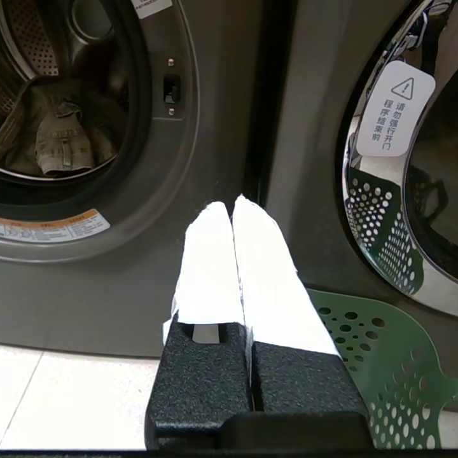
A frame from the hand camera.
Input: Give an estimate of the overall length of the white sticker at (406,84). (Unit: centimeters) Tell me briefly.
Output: I'd guess 9.4 centimeters.
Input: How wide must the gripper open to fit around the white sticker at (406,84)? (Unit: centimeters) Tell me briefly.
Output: Close to 5.3 centimeters.
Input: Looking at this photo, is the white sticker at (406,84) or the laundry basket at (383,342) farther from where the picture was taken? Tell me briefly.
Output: The farther one is the laundry basket.
